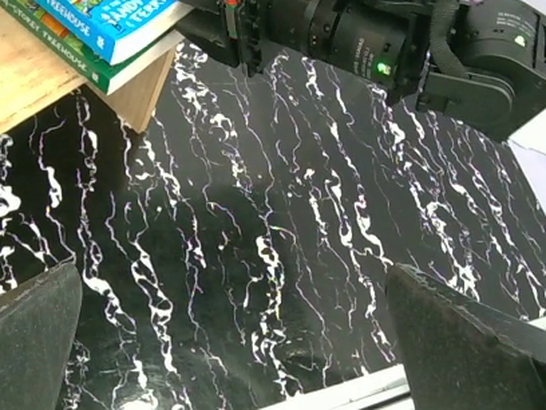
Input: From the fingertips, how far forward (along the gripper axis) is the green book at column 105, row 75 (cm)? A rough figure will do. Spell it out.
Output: twenty-six centimetres
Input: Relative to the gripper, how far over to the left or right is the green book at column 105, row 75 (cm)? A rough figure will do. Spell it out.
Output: left eleven centimetres
